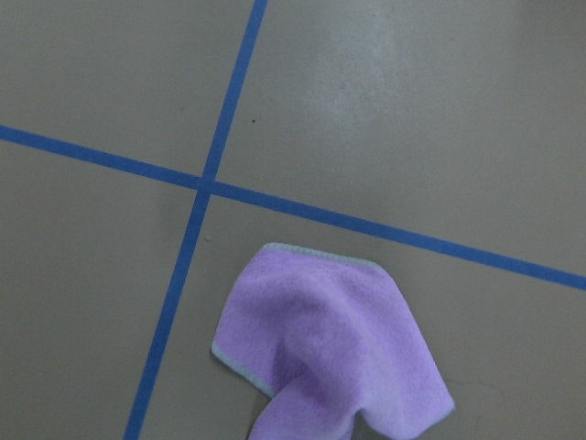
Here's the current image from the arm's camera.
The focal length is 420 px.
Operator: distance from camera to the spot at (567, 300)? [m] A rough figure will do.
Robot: 0.32 m
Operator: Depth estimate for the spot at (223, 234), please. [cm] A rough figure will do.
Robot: 31 cm
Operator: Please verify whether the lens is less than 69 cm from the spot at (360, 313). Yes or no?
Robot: yes
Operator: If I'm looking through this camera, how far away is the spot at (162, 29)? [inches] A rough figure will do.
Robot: 13 in
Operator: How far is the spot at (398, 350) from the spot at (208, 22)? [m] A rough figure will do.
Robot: 0.28 m
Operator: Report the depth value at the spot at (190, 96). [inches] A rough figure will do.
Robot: 13 in
